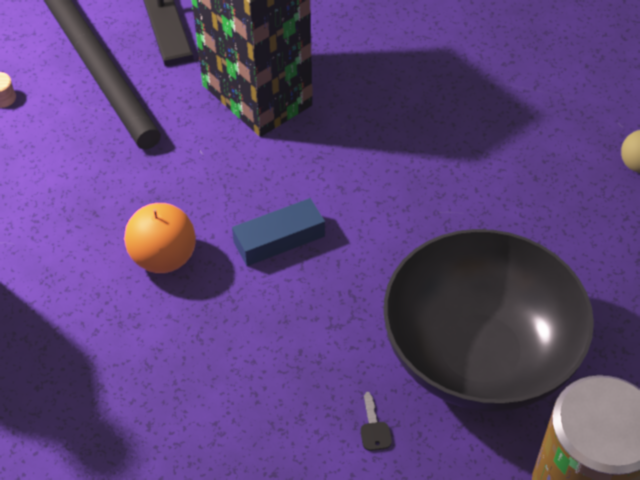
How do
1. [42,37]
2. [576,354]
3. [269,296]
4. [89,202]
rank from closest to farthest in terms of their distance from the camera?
1. [576,354]
2. [269,296]
3. [89,202]
4. [42,37]

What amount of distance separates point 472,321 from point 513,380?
63 millimetres

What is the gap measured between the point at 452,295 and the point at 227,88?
0.301m

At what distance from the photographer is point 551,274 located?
35.50 inches

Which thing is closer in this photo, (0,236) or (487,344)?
(487,344)

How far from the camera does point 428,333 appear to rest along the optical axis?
909 millimetres

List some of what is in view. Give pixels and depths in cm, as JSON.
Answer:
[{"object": "block", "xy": [278, 231], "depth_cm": 95.5}]

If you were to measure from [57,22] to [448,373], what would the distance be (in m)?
0.559

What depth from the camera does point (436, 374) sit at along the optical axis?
2.900 feet

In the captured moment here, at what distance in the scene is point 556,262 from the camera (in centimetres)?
89.2

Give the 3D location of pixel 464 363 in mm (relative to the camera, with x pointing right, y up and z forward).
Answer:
(116, -100, 894)

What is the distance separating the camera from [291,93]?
1040 millimetres

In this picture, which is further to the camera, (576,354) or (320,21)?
(320,21)

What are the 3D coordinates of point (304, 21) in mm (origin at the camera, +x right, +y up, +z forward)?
(-14, 194, 985)

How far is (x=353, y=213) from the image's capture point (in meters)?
0.994

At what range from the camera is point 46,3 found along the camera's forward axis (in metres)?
1.149

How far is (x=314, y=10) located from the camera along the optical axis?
1162mm

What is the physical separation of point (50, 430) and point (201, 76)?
0.390m
